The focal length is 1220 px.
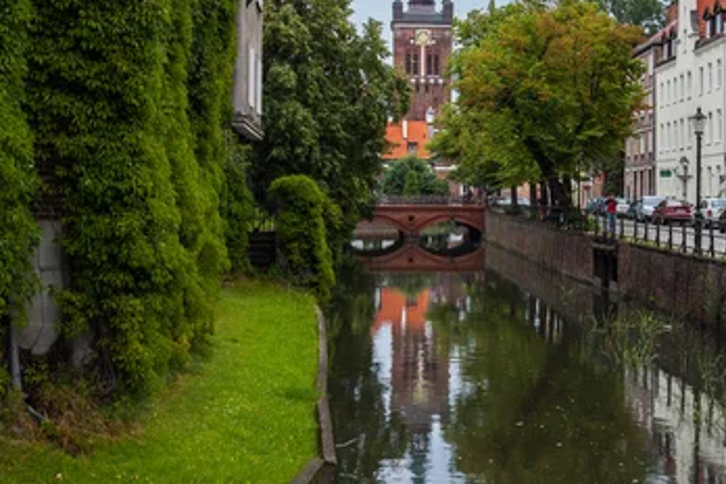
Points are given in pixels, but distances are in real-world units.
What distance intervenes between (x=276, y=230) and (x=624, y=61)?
2020 cm

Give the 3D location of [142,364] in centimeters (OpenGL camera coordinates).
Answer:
(-247, -137, -1395)

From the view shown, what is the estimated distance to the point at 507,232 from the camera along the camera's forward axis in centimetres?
6967

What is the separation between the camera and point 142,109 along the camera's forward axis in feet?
45.5

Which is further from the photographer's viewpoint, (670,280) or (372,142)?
(372,142)

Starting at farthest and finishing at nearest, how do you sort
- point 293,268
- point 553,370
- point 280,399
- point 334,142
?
1. point 334,142
2. point 293,268
3. point 553,370
4. point 280,399

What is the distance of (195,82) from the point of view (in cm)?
1974

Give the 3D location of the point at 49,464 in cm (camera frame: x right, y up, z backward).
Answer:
(-300, -212, -1195)

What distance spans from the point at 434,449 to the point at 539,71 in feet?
103

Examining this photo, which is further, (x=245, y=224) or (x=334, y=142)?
(x=334, y=142)

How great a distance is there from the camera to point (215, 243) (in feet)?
62.0

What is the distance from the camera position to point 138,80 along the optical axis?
13.8 meters

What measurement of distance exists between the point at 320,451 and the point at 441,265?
172 ft

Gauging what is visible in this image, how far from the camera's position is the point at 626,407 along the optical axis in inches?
833

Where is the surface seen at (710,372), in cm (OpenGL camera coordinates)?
(676, -254, -2360)

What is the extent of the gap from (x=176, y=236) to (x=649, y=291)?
2432 centimetres

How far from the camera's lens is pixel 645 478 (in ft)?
52.5

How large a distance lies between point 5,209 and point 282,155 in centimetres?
2796

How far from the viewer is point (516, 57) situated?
4787 centimetres

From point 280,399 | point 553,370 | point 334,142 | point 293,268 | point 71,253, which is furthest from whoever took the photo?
point 334,142

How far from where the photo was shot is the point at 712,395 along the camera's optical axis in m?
21.7

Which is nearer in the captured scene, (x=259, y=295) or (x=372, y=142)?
(x=259, y=295)

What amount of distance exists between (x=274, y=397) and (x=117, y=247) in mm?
4069
